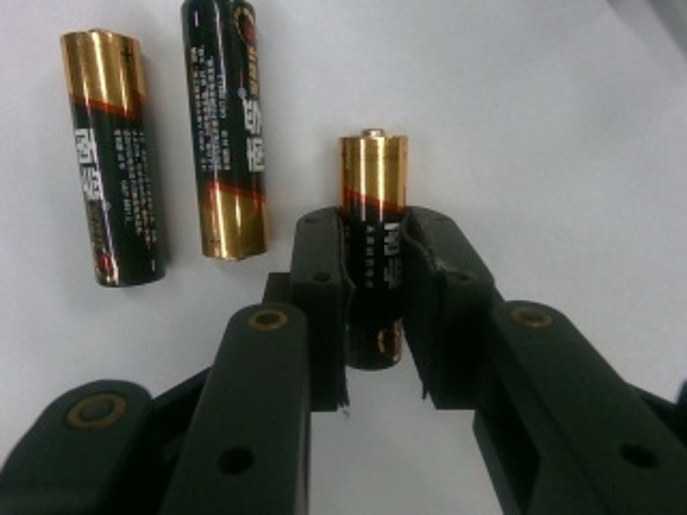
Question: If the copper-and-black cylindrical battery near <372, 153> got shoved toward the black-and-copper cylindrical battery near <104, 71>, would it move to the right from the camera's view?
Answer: no

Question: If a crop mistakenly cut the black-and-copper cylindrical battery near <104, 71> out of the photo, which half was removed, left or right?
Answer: left

